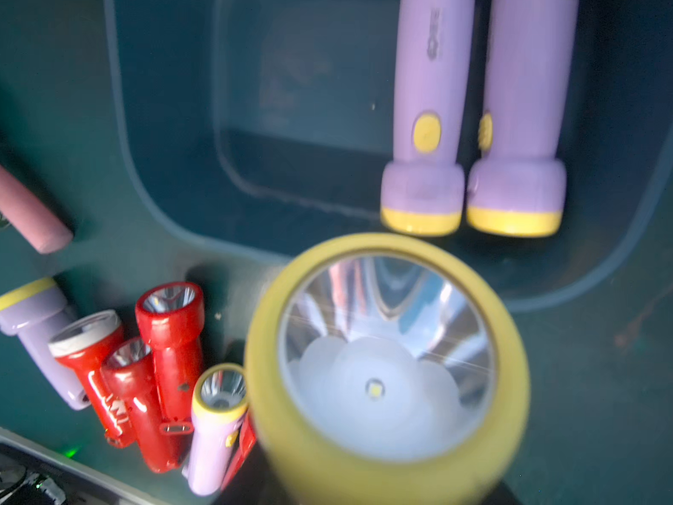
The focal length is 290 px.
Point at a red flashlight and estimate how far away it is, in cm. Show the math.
Position in the image: (171, 305)
Edges: (167, 283), (179, 433)
Apparent size = √((179 - 167)² + (433 - 283)²) = 150 px
Real size ≈ 12.4 cm
Depth = focal length · real size / apparent size = 290 · 12.4 / 150 = 24.0 cm
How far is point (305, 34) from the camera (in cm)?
18.0
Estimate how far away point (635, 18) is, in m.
0.123
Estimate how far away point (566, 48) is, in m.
0.124
